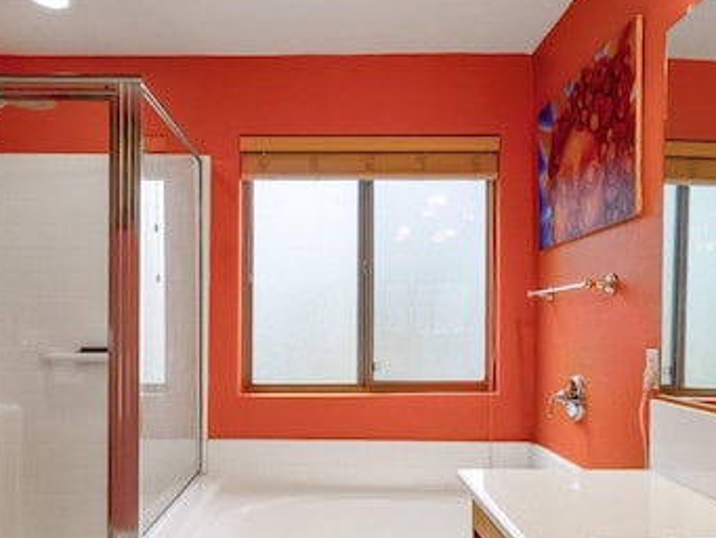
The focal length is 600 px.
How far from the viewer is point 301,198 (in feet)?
9.08

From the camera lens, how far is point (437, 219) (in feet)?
9.17

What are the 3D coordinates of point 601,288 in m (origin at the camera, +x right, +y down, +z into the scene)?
(0.77, 0.07, 1.97)

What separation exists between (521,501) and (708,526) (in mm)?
358

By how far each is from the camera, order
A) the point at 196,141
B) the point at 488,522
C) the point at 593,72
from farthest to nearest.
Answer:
the point at 196,141, the point at 593,72, the point at 488,522

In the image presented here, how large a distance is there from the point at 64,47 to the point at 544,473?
252cm

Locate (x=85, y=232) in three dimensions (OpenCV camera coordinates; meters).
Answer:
(-1.16, -0.15, 2.52)

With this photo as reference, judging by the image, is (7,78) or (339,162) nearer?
(7,78)

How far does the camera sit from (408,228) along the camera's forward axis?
278 cm

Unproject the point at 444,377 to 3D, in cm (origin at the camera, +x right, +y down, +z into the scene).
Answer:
(38, 50, 271)

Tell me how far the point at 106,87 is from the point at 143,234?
0.43 m

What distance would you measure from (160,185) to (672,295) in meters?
1.57

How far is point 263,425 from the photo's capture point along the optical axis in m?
2.55

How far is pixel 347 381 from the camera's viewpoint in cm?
269

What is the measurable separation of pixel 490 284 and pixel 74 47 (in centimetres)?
207

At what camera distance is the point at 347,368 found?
270 centimetres

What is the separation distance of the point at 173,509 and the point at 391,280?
1.34m

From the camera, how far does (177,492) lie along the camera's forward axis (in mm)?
2159

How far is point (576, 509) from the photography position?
1.29m

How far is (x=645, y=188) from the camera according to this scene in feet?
5.85

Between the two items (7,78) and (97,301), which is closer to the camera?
(7,78)

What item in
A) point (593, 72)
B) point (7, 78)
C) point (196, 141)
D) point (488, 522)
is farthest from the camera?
point (196, 141)
